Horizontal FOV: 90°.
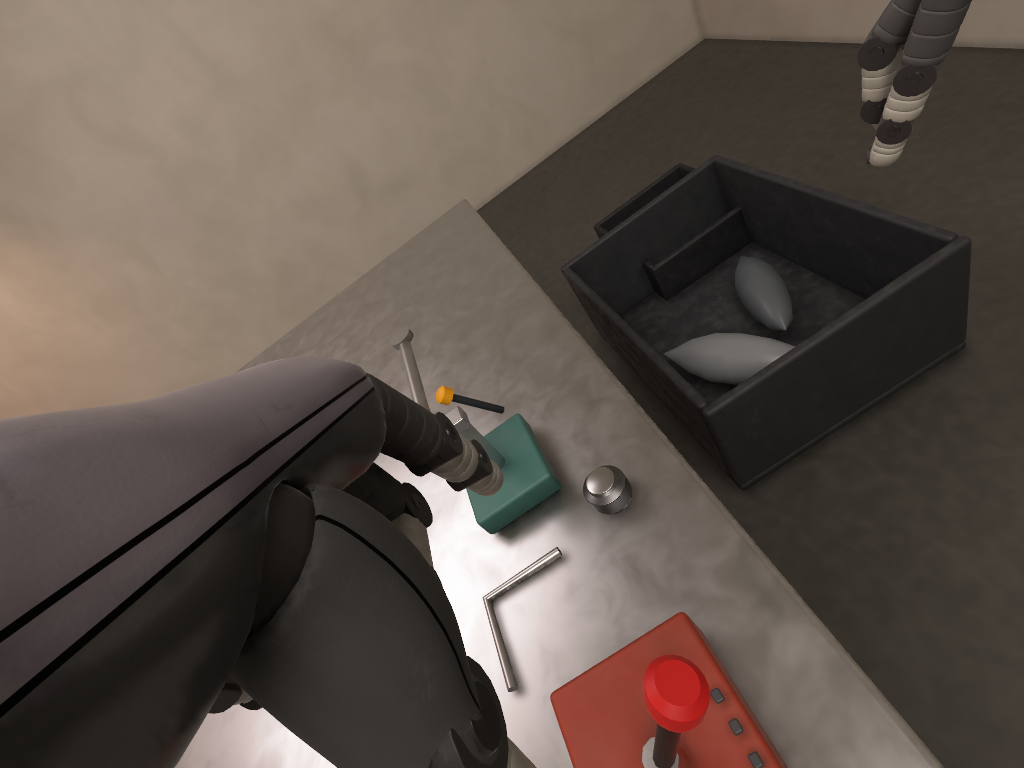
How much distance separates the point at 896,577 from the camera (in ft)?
3.746

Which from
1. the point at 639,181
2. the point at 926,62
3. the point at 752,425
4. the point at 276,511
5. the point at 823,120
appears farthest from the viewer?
the point at 639,181

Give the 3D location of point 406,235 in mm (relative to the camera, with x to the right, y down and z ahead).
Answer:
(-757, -1066, 3683)

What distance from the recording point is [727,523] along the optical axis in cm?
54.9

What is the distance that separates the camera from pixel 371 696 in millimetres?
72

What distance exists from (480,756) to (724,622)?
0.489 metres

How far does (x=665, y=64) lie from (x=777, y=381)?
3.258 metres

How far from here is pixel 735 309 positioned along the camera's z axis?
1.831m

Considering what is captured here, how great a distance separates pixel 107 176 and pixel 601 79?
3.128 meters

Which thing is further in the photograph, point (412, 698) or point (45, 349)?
point (45, 349)

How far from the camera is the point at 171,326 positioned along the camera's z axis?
139.79 inches

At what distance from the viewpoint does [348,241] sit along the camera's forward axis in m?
3.587

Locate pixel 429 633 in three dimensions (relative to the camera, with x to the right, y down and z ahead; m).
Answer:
(-0.013, 0.038, 0.078)

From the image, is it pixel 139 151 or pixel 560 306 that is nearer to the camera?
pixel 560 306

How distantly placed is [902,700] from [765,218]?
1.441 m

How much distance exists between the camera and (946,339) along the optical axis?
1.316 meters

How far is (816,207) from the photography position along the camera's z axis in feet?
4.952

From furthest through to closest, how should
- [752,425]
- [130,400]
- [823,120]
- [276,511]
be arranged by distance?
[130,400] > [823,120] > [752,425] > [276,511]

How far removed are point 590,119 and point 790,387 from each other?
3.031 metres

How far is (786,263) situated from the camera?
6.043ft

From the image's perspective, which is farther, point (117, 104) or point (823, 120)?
point (117, 104)

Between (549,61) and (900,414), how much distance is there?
3049 millimetres

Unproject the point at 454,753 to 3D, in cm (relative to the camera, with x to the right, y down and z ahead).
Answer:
(-0.9, 5.7, 7.9)
